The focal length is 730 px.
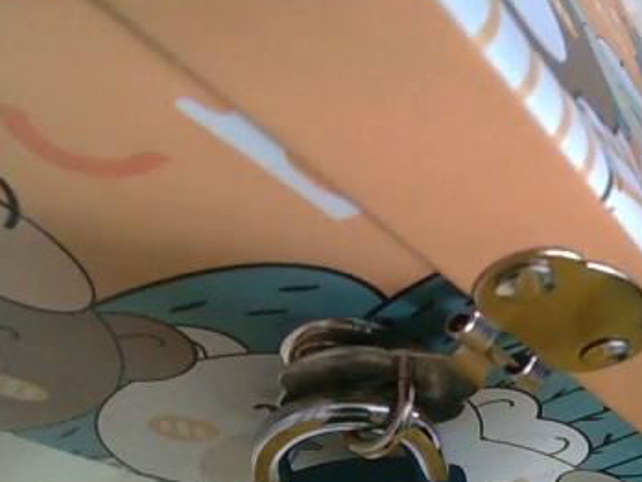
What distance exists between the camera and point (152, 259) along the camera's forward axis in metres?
0.073

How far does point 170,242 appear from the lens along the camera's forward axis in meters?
0.071

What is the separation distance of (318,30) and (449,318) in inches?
1.33

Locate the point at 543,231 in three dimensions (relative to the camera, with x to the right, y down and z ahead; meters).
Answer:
(0.019, -0.001, 0.061)

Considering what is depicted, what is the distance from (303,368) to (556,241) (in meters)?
0.030

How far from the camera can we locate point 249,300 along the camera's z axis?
3.02 inches

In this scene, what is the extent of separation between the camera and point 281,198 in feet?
0.216

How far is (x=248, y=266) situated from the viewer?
0.073m

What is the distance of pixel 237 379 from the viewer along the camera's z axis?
0.283ft

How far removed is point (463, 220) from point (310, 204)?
0.046 ft

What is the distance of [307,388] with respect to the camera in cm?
7.8

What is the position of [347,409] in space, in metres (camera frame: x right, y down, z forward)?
(0.003, 0.017, 0.074)

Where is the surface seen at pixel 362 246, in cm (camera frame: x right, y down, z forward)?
(0.4, 0.1, 7.0)

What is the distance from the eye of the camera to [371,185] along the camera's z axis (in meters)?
0.062

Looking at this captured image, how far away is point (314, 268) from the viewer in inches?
2.88

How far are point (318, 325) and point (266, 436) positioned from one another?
0.013 m
